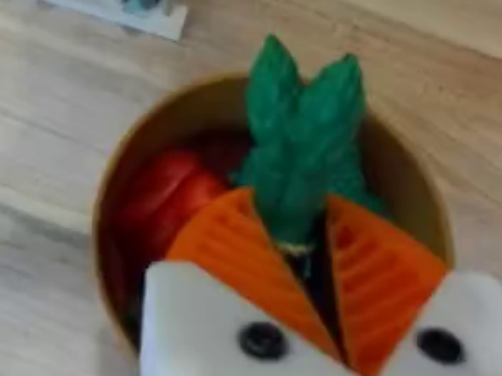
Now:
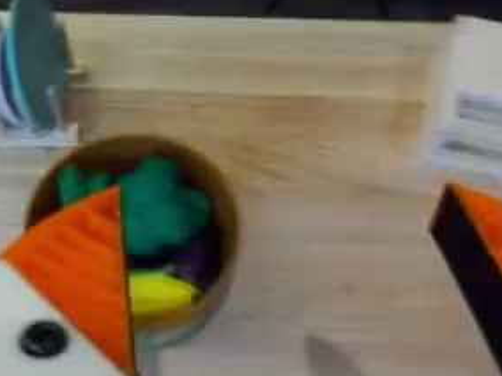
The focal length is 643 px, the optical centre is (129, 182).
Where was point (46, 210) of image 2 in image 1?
[131, 159]
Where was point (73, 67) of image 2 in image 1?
out of view
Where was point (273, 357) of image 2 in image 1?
out of view
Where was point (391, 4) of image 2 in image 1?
out of view
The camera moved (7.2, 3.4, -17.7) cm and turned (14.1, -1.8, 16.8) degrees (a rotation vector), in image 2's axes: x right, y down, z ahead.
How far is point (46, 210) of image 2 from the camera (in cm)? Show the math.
Match in image 1: (131, 159)
Lens distortion: small
Without the rotation = (131, 159) rotated by (-14.1, 1.8, -16.8) degrees = (168, 314)
Disparity in x = 168 - 46 = 122 px
Pixels from centre = 168 - 129 = 39 px
Depth = (focal length * move right - pixels from centre * move ahead) / disparity = (643 * 7.2 - 39 * (-17.7)) / 122 = (4629.6 - (-690.3)) / 122 = 5319.9 / 122 = 43.6 cm
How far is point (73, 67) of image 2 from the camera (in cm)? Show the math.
Match in image 1: out of view, so can't triangulate
Depth by eye ~ 57.2 cm
